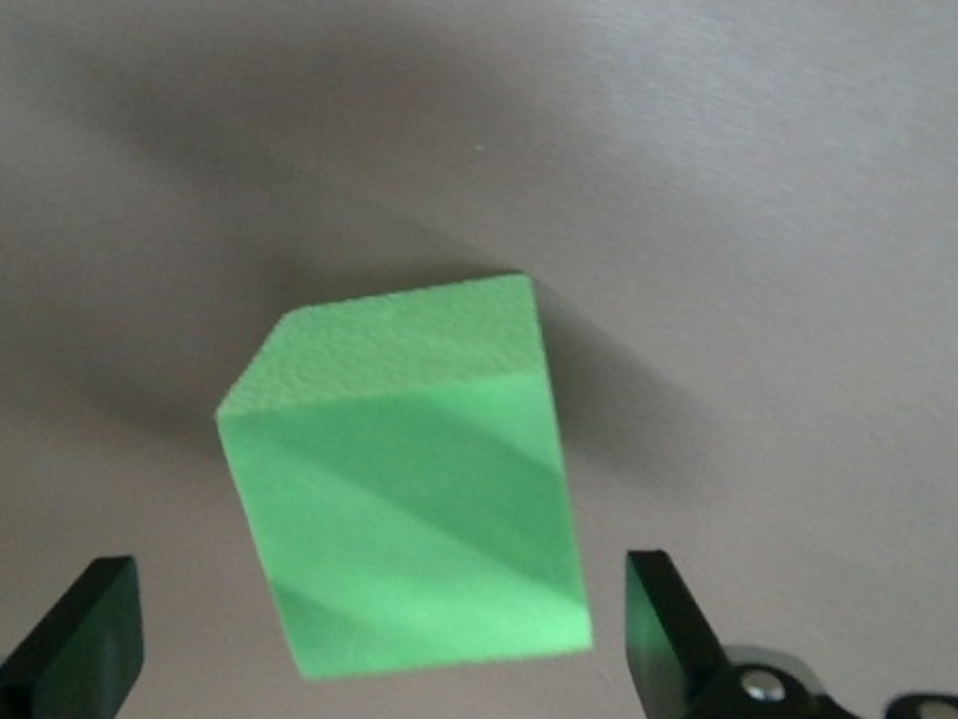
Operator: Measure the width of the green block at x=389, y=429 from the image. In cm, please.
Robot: 5.8 cm
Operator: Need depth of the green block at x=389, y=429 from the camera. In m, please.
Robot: 0.144 m
